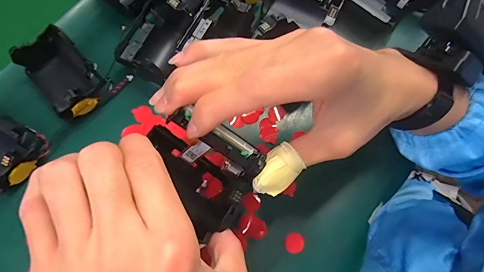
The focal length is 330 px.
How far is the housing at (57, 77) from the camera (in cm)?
28.8
